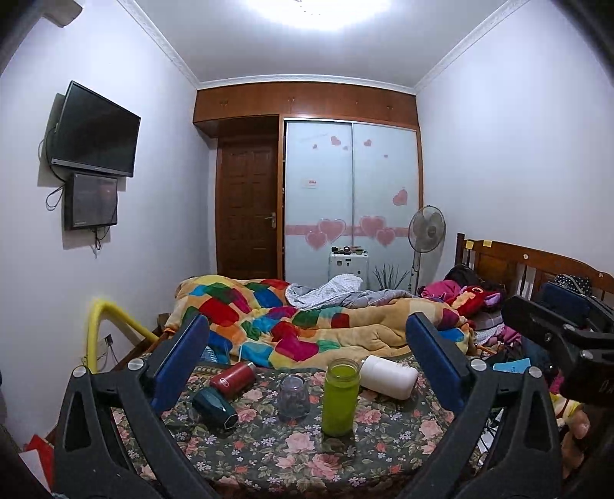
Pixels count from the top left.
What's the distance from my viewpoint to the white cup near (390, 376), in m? 0.448 m.
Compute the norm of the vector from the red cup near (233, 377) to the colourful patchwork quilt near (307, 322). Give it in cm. 57.3 cm.
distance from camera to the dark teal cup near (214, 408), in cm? 36.6 cm.
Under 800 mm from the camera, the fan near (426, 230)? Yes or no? No.
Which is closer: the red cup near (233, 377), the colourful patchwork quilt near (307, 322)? The red cup.
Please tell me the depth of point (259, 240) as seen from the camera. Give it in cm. 301.2 cm.
